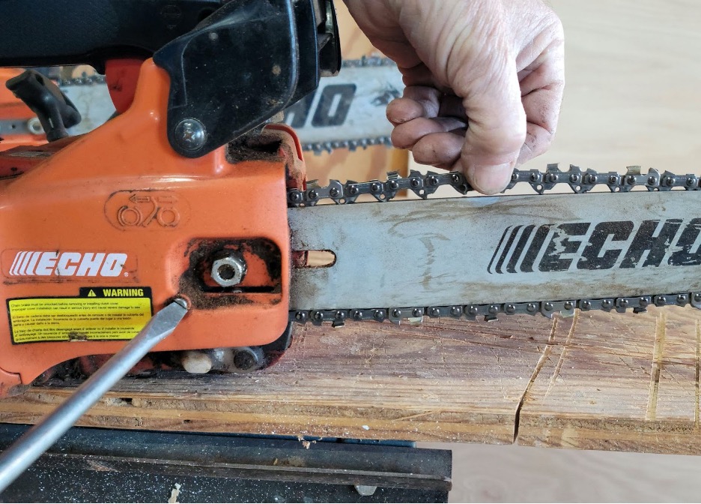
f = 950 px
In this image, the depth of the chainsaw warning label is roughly 45 cm.
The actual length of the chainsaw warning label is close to 7 cm.
